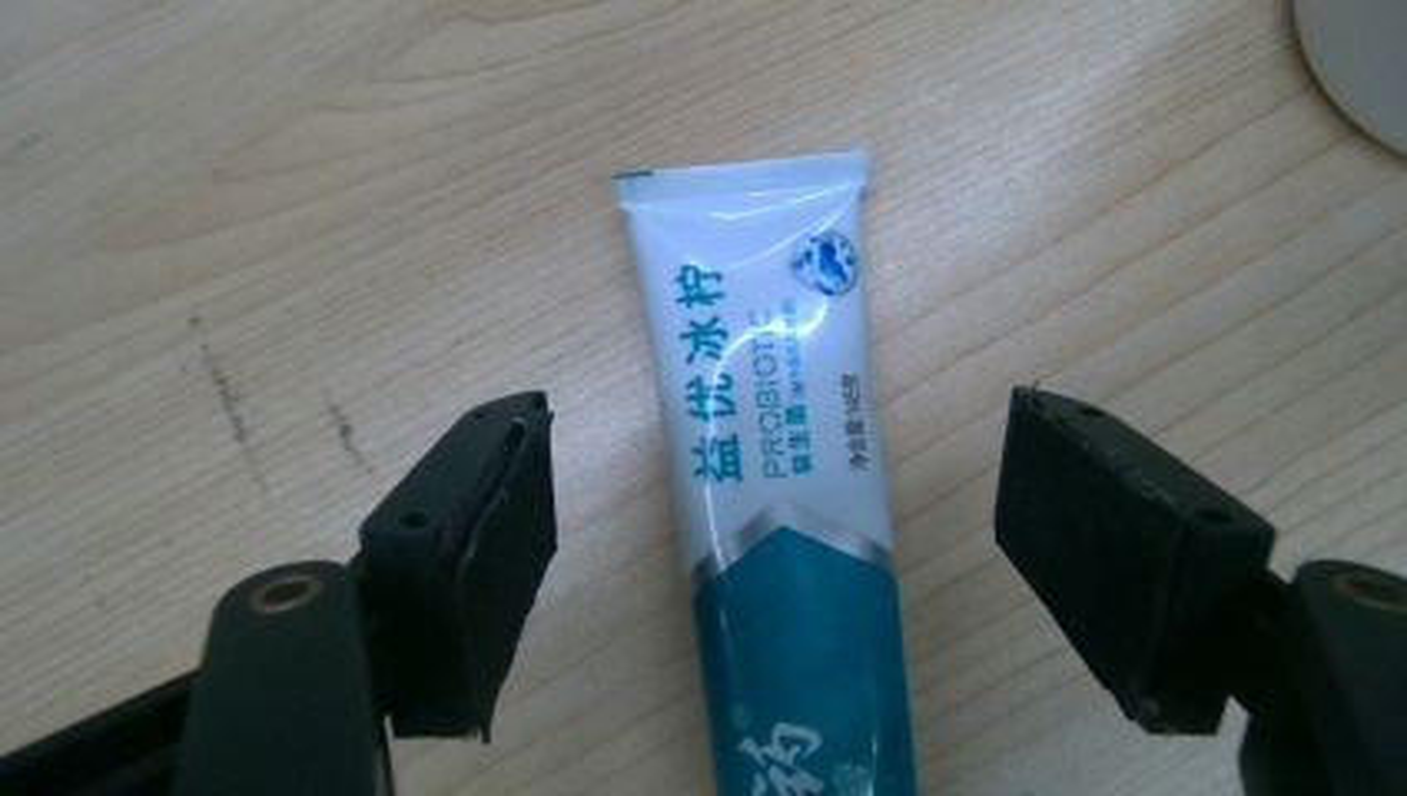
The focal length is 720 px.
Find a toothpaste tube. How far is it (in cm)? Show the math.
Pixel: (744, 227)
Opposite edges: (674, 489), (879, 473)
Size in pixels = √((879 - 674)² + (489 - 473)²) = 206 px
True size ≈ 3.5 cm
Distance = focal length × true size / size in pixels = 720 × 3.5 / 206 = 12.2 cm
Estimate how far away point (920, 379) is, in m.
0.14
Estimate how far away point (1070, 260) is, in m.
0.13
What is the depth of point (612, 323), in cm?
14.2
